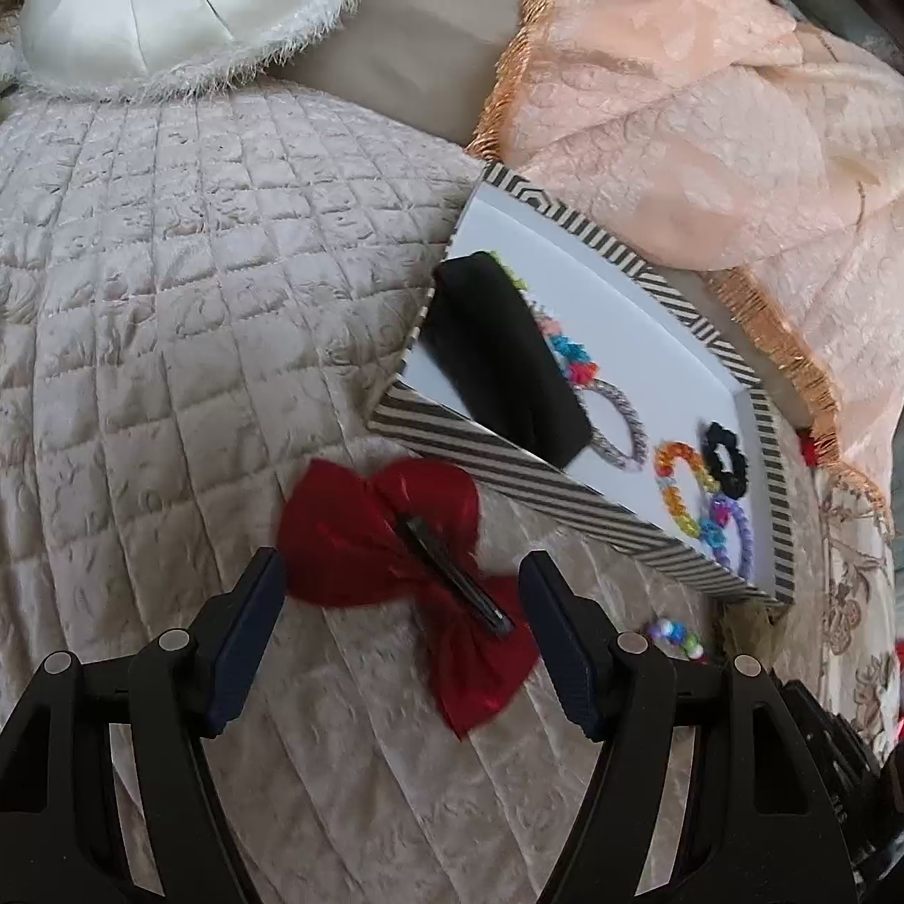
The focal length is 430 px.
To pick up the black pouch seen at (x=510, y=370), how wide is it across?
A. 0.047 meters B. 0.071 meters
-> A
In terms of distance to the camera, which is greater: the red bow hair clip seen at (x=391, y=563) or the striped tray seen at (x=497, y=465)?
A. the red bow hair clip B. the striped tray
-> B
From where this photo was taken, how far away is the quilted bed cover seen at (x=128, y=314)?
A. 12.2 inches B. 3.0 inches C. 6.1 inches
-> C
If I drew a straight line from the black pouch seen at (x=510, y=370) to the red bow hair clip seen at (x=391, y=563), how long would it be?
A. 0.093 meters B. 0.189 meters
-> A
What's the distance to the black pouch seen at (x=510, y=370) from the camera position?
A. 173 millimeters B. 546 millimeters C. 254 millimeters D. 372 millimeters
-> A
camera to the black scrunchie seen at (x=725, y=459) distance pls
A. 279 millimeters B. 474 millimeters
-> A
